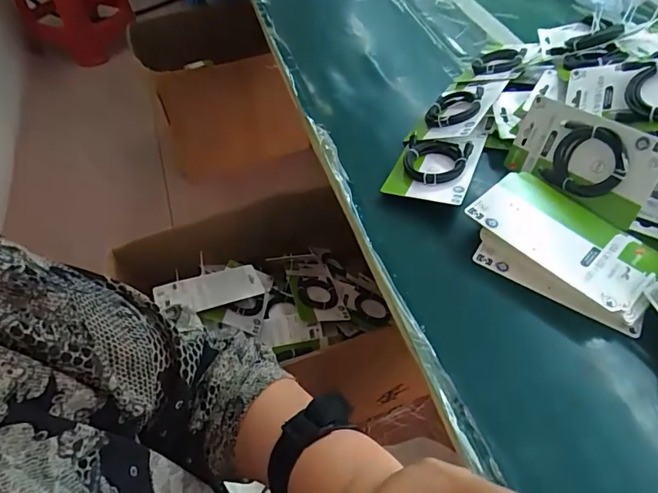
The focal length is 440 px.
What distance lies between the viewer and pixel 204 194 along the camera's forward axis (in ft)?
5.71

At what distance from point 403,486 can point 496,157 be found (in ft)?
1.75

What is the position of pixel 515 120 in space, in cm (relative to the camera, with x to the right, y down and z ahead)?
(26.3, -17.8, 60.0)

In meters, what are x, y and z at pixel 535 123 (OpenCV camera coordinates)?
(0.267, -0.159, 0.549)

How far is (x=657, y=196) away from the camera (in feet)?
1.53

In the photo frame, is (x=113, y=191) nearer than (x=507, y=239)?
No

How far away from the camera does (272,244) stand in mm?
905

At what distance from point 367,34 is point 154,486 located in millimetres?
853

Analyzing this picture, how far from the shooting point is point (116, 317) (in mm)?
286

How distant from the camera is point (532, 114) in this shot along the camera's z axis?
1.818 ft

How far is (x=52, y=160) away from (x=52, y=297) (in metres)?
1.81

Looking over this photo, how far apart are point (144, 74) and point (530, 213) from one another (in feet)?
4.43

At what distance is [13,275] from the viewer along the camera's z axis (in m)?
0.21

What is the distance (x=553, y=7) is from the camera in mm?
948

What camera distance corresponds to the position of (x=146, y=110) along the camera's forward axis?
5.134ft

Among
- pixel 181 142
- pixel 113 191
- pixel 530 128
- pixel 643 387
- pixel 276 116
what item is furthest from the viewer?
pixel 113 191

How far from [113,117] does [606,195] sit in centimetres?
161.7

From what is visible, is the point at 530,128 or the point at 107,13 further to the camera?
the point at 107,13

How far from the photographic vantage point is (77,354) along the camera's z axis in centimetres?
23.2

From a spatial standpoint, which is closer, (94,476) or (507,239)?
(94,476)

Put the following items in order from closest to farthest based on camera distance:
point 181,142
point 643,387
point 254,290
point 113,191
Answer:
point 643,387 < point 254,290 < point 181,142 < point 113,191

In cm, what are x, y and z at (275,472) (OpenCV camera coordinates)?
(-3.2, 13.9, 27.8)

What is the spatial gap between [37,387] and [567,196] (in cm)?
53.2
